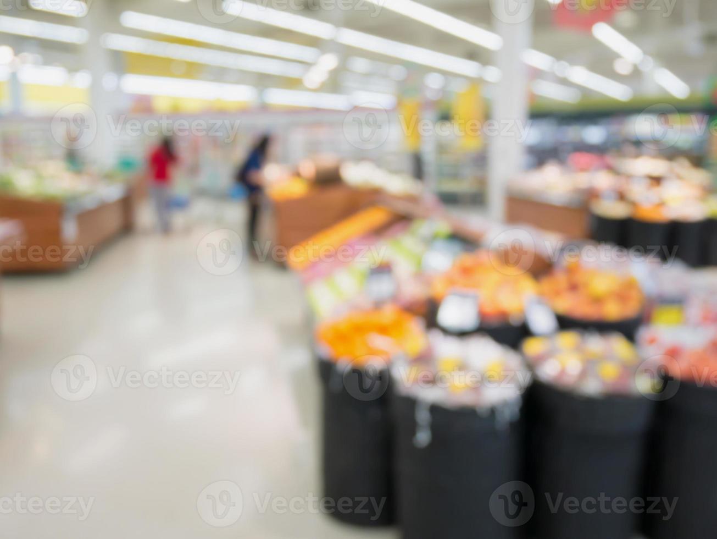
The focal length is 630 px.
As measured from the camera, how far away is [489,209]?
9.80 m

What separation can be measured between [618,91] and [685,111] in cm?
871

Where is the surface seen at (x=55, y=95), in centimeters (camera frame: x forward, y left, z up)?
(1936, 934, 534)

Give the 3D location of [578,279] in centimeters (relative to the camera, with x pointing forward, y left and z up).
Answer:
(348, -122, -6)

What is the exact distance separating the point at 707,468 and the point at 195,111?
11.7 metres

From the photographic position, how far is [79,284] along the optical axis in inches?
284

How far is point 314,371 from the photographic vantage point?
177 inches

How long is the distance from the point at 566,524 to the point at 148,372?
10.3ft

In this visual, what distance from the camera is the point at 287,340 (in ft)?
17.4

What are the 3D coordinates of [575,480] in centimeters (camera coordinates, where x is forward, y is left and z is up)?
(243, -84, -82)

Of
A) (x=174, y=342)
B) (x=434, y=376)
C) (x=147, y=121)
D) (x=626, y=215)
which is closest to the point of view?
(x=434, y=376)

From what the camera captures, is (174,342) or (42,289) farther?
(42,289)

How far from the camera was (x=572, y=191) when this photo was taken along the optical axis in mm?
9523

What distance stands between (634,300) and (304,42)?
1289cm

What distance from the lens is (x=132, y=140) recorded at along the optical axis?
17.0 metres

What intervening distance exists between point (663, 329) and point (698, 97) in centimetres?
2312

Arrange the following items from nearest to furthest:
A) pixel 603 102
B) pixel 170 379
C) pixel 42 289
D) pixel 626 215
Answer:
pixel 170 379 < pixel 42 289 < pixel 626 215 < pixel 603 102

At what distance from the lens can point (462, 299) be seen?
3.12 metres

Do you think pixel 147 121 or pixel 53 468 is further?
pixel 147 121

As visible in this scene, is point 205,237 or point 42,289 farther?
point 205,237

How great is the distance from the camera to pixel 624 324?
3029 mm

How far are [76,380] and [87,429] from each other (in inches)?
31.9

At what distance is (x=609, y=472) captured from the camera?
2404 mm
